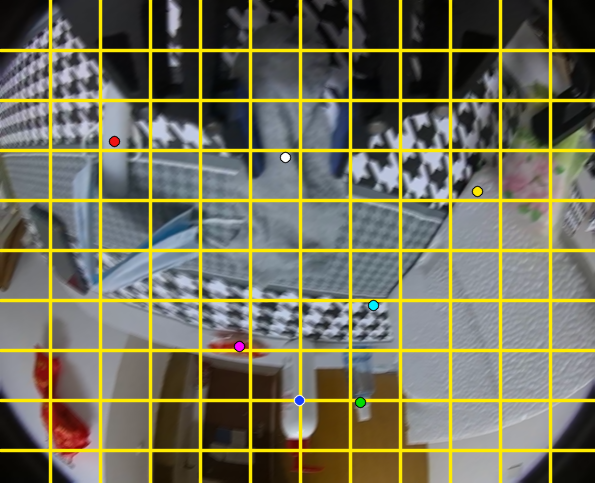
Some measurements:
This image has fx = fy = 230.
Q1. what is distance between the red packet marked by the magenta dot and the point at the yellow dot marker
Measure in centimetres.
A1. 31.5cm

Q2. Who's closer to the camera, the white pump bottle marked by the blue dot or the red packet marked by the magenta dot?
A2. the white pump bottle

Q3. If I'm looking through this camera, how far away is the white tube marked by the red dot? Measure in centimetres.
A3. 10.1cm

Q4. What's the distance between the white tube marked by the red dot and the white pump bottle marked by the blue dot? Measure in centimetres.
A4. 31.7cm

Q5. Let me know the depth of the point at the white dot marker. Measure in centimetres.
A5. 11.4cm

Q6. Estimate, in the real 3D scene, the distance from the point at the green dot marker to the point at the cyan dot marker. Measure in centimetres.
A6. 17.5cm

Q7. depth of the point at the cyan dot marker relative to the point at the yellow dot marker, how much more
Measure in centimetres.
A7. 11.7cm

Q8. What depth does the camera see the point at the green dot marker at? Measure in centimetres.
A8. 26.2cm

